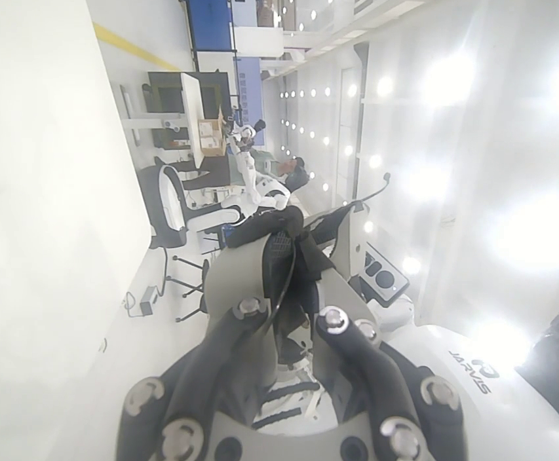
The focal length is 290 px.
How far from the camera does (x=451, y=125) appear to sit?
12.617 ft

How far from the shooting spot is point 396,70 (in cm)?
519.9

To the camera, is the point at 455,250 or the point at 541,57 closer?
the point at 541,57

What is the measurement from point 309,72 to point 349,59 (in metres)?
1.349

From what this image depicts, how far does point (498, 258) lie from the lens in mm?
3306

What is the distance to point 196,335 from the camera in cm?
346.6

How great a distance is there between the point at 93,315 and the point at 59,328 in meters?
0.076

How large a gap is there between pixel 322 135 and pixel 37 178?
773.1 centimetres

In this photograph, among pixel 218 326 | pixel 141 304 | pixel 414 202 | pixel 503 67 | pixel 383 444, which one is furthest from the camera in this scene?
pixel 414 202

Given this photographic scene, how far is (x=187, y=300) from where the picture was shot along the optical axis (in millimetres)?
3414

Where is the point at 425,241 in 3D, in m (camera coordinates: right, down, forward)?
(2.484, 0.210, 4.751)

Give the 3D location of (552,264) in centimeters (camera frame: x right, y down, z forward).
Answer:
(267.8, 33.7, 265.5)

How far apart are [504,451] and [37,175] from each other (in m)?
0.556

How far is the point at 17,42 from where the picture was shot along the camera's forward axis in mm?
328

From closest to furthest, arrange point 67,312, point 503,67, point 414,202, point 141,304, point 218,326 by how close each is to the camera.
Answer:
point 218,326 < point 67,312 < point 141,304 < point 503,67 < point 414,202

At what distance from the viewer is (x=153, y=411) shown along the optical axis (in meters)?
0.075

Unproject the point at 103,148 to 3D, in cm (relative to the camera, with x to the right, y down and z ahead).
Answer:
(-28.7, -13.3, 51.3)

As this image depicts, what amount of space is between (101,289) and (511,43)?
432.2 centimetres

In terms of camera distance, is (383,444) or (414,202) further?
(414,202)

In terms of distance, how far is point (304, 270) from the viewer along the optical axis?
13.4 centimetres

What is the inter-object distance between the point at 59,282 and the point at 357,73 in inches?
279.88

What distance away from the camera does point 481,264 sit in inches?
144.53

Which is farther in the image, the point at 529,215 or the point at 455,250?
the point at 455,250
